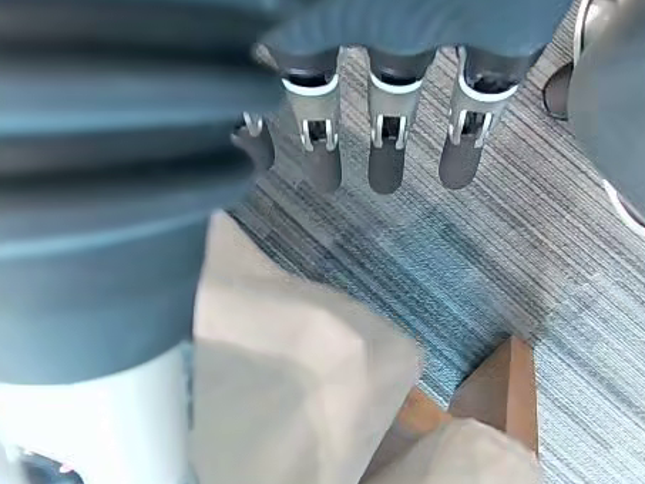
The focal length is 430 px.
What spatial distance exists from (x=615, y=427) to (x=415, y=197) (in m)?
0.439

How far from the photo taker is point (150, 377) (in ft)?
0.212

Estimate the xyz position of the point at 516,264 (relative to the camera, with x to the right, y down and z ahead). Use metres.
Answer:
(0.265, 0.030, 0.569)

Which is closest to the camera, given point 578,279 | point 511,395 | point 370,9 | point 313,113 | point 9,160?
point 9,160

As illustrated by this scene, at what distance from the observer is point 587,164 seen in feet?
1.723

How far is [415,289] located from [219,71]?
1.918 feet

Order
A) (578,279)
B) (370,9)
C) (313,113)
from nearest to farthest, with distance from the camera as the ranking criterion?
(370,9), (313,113), (578,279)

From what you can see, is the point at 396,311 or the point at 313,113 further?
the point at 396,311

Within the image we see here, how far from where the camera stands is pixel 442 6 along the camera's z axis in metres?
0.074

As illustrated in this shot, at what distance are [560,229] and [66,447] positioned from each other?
59.7 centimetres

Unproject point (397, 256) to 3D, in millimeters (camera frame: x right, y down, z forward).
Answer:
(110, 22, 617)

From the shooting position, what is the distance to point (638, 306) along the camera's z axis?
1.735 ft

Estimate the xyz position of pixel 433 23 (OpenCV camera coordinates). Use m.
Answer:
(0.020, -0.038, 0.078)

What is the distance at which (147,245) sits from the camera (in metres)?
0.058

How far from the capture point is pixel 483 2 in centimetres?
7.5

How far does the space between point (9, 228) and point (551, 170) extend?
594 mm

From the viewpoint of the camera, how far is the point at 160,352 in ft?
0.213

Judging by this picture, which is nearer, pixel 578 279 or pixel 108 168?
pixel 108 168

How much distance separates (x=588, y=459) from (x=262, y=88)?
73.6cm

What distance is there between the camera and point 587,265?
1.773ft

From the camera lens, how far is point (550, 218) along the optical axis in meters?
0.547

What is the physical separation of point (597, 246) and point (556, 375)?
19.0 cm

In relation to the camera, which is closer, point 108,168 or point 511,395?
point 108,168
